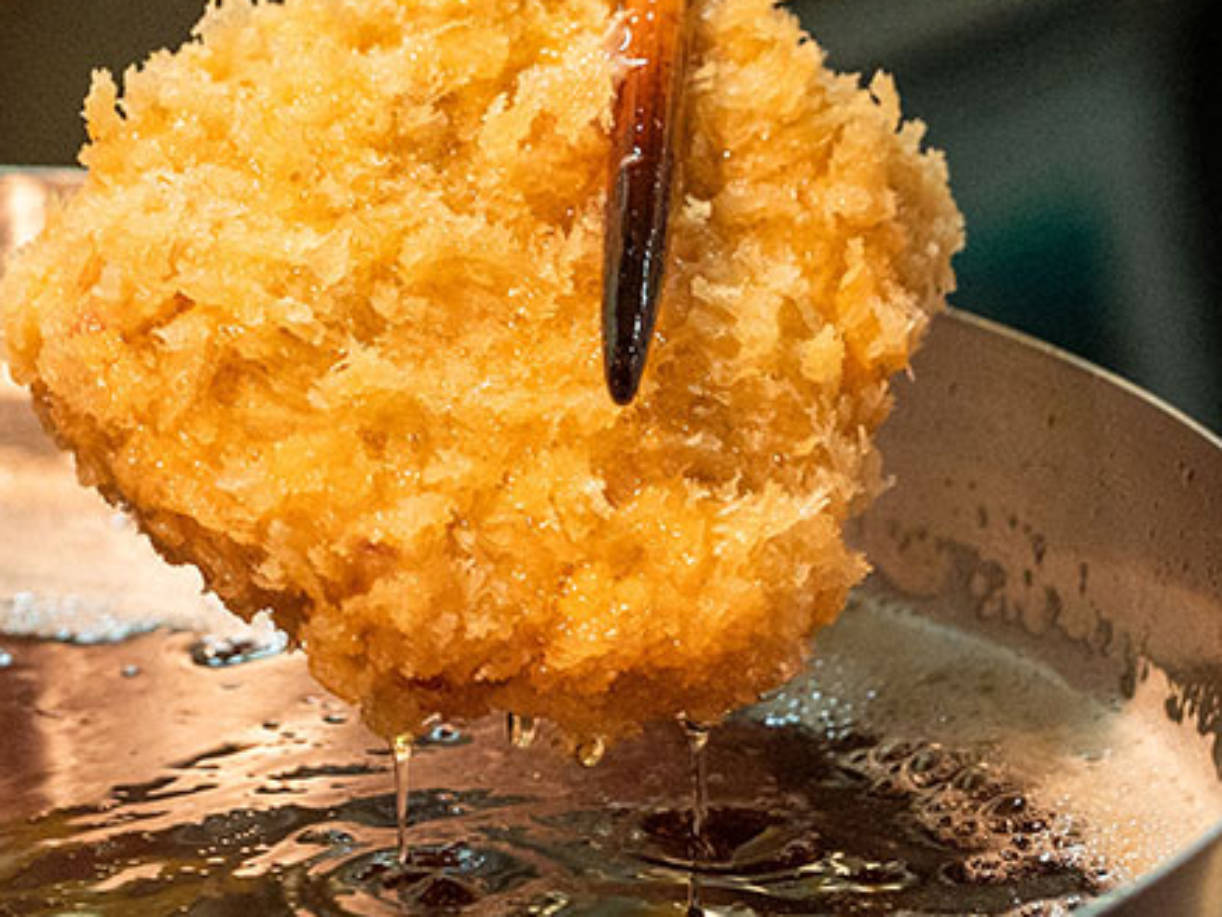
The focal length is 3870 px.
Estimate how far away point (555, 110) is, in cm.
51.8
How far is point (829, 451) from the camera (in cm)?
51.4
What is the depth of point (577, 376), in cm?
50.8
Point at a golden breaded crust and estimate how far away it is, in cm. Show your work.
Location: (457, 328)
Edge pixels: (29, 244), (885, 412)
Apparent size = √((885 - 29)² + (412 - 244)²) = 872 px
True size ≈ 11.5 cm
Distance = focal length × true size / apparent size = 3870 × 11.5 / 872 = 51.0 cm
